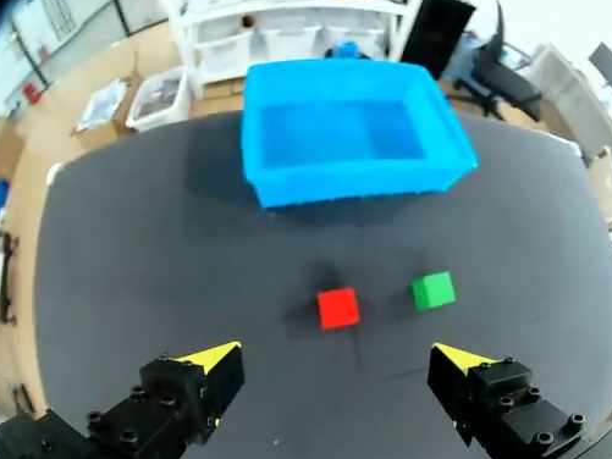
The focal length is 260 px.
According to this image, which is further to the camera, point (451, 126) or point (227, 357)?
point (451, 126)

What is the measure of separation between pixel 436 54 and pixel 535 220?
1515 mm

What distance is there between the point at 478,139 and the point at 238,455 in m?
0.533

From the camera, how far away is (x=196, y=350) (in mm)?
218

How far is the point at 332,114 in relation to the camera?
1.038 ft

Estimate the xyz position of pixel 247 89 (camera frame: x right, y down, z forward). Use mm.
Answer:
(-66, -151, 245)

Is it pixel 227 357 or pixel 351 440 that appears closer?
pixel 227 357

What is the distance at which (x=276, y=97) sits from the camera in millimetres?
303

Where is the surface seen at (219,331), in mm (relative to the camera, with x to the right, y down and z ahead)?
(-87, 96, 227)

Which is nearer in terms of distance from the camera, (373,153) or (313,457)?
(313,457)

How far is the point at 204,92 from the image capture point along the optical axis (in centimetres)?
129.9

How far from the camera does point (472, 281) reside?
9.74 inches

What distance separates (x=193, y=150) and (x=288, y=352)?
263 millimetres

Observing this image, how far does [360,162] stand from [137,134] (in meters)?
0.334

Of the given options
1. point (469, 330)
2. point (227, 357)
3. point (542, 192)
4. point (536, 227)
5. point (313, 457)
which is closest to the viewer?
point (227, 357)

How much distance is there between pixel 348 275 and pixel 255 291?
0.303 feet

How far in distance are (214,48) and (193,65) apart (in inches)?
6.46

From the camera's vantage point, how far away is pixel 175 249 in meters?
0.254

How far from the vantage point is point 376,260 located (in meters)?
0.254

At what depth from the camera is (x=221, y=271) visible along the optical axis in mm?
248

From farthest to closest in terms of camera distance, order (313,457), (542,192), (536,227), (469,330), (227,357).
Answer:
(542,192)
(536,227)
(469,330)
(313,457)
(227,357)

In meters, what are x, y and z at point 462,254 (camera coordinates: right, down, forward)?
(0.180, 0.026, 0.258)

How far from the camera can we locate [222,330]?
228 millimetres
